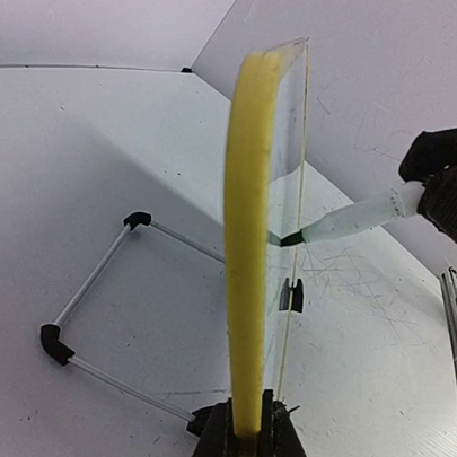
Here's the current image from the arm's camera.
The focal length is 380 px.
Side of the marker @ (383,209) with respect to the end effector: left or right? Right.
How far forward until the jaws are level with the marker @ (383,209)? 1.5 in.
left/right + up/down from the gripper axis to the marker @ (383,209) Right 1.5 in, up 1.7 in.
